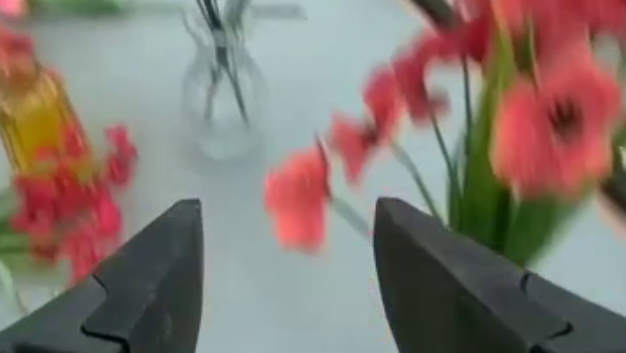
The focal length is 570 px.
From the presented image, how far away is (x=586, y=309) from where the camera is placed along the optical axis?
70 mm

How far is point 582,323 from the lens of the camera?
67mm

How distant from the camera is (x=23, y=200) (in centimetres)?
41.9

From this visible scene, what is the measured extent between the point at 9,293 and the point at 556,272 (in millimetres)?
395

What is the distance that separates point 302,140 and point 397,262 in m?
0.404

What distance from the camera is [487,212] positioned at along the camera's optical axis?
0.212 m

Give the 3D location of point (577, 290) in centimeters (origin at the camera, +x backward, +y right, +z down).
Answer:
(-43.6, 18.3, 7.9)

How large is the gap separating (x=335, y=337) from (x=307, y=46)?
291 millimetres

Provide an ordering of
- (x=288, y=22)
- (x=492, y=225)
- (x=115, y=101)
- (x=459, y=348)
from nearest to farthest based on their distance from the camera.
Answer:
(x=459, y=348) → (x=492, y=225) → (x=115, y=101) → (x=288, y=22)

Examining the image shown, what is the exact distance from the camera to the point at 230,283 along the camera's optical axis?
1.363 feet

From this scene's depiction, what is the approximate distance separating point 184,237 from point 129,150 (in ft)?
1.326

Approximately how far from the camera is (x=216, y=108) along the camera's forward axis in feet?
1.444

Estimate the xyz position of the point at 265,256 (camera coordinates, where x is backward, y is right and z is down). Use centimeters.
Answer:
(-43.0, -3.7, 5.9)

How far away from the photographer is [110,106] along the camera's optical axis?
0.502 meters

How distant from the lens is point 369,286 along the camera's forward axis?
0.424 metres

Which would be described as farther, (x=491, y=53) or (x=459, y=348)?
(x=491, y=53)

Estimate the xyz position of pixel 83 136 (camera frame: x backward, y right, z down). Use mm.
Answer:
(-438, -185, -31)

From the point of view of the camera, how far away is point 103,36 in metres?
0.556

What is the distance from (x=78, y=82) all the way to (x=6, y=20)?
135 mm

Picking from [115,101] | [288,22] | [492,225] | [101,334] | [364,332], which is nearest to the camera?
[101,334]

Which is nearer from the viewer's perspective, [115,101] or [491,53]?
[491,53]

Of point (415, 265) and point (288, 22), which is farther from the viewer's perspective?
point (288, 22)

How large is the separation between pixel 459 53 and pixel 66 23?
50.1cm
